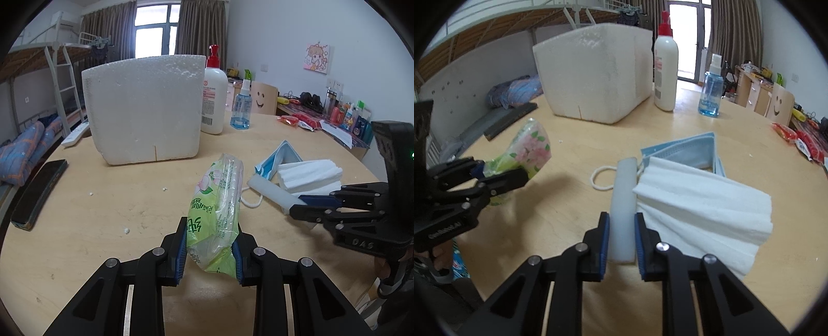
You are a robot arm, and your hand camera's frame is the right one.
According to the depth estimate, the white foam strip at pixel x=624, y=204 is 12.6 centimeters from the camera.
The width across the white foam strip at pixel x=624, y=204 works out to 2.2 centimeters.
